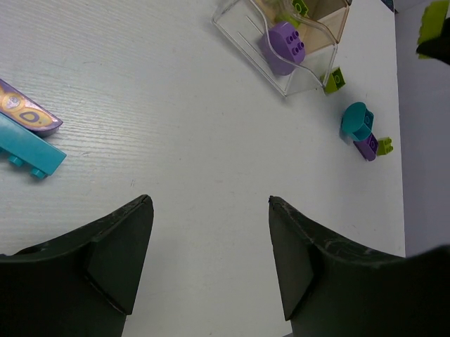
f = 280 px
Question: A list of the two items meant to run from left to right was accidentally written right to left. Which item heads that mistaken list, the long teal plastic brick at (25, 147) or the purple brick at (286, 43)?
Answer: The purple brick.

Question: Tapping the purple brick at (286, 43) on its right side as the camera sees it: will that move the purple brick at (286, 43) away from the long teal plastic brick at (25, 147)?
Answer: No.

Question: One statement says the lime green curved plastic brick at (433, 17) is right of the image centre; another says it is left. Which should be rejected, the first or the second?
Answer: The second.

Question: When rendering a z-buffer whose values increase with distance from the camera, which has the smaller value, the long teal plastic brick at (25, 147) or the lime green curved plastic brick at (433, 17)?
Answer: The long teal plastic brick.

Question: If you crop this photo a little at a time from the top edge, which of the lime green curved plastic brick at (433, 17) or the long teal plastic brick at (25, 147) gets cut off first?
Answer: The lime green curved plastic brick.

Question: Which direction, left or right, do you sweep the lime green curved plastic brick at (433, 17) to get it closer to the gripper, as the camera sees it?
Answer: Left.

